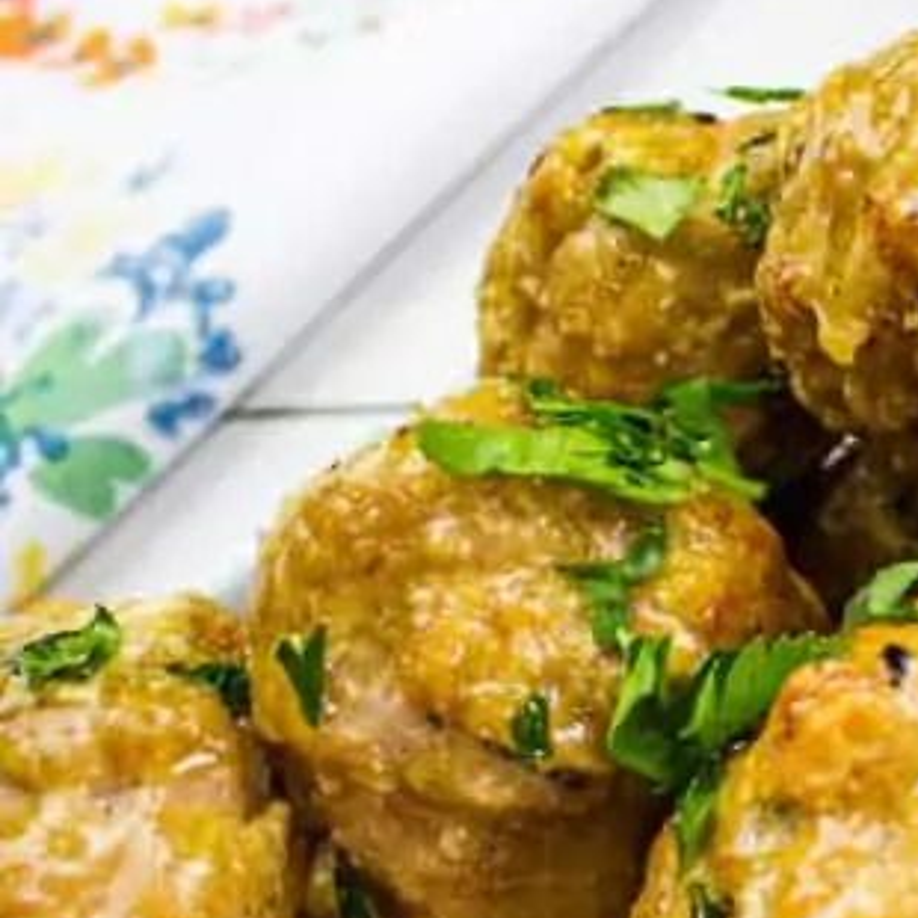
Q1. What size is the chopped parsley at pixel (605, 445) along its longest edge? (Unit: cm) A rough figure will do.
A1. 2 centimeters

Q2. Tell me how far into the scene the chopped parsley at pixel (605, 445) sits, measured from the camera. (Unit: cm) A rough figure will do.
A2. 29 centimeters

